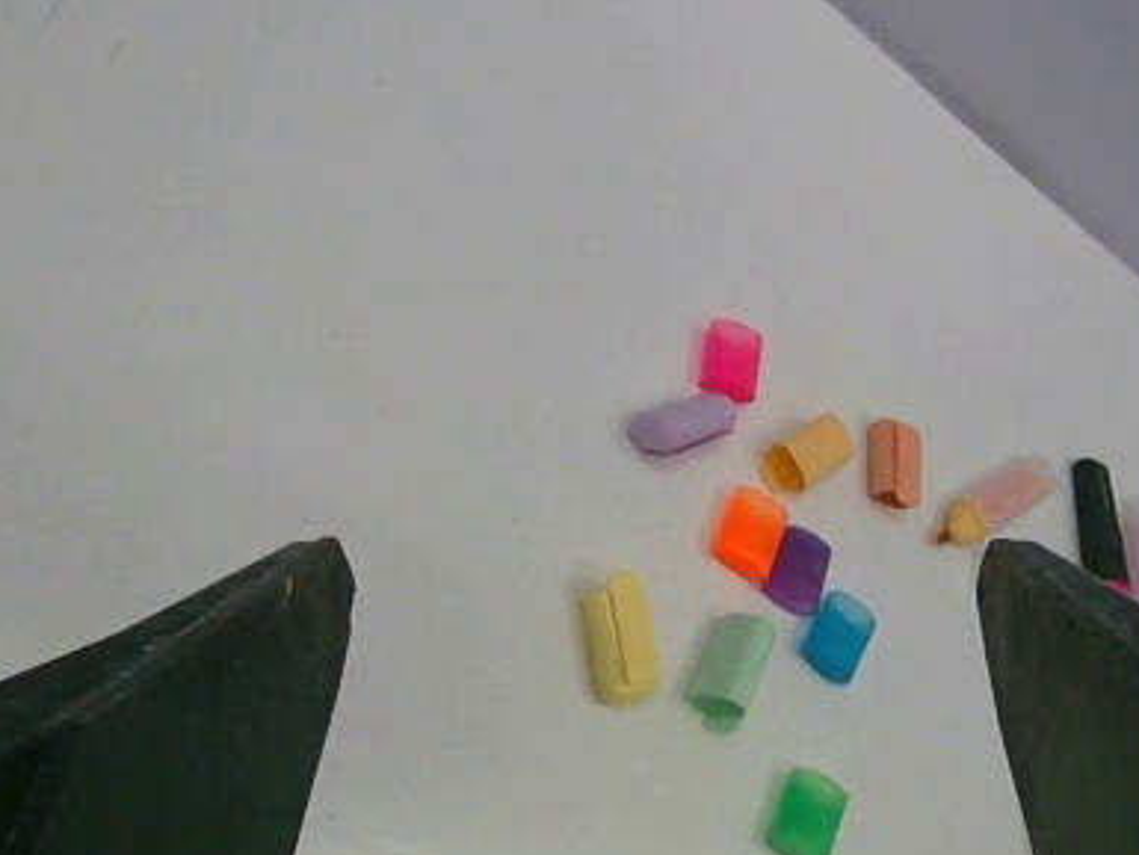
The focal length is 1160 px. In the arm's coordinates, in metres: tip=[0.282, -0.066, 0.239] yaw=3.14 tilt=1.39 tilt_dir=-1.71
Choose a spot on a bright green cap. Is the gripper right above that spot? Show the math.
Bright green cap: pixel (809, 809)
Where the gripper would land: (196, 803)
Error right in the picture ≈ 0.216 m
Error up in the picture ≈ 0.015 m
Picture right, in the arm's axes = (cos(yaw), sin(yaw)) = (cos(3.14), sin(3.14)) = (-1.000, 0.002)
Picture up, in the arm's axes = (-sin(yaw), cos(yaw)) = (-0.002, -1.000)
Move = error right · picture right + error up · picture up = 0.216 · (-1.000, 0.002) + 0.015 · (-0.002, -1.000) = (-0.216, -0.015) m
Goal = tip + move = (0.282, -0.066) + (-0.216, -0.015) = (0.066, -0.081) m
Distance to move = √((-0.216)² + (-0.015)²) = 0.217 m
Lined up (within 0.02 m)? 0.217 ≥ 0.02, so no
